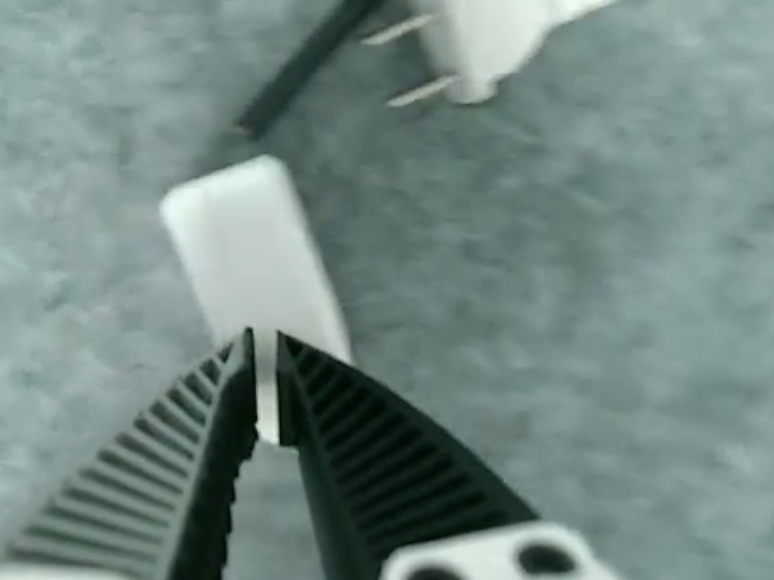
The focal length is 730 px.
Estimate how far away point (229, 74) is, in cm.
13.0
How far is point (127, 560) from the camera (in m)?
0.08
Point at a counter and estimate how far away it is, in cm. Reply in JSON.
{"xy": [658, 325], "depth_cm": 14.3}
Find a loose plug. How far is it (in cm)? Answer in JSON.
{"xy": [490, 21], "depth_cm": 12.4}
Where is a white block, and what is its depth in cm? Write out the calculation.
Location: (245, 245)
Opposite edges: (207, 322), (325, 273)
Size in pixels = sqrt((325 - 207)^2 + (322 - 273)^2) = 128 px
Actual size: about 2.4 cm
Distance from the camera = focal length * actual size / size in pixels = 730 * 2.4 / 128 = 13.7 cm
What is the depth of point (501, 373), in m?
0.14
